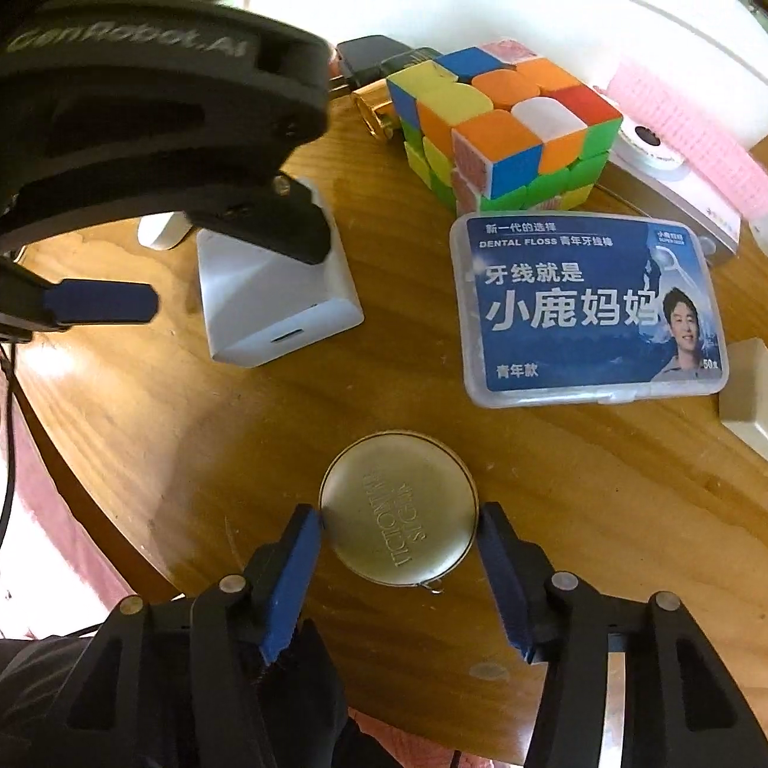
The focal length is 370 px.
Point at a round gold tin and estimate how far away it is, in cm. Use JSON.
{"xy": [397, 507], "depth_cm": 11.3}
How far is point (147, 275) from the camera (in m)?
0.152
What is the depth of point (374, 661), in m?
0.131
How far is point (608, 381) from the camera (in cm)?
8.7
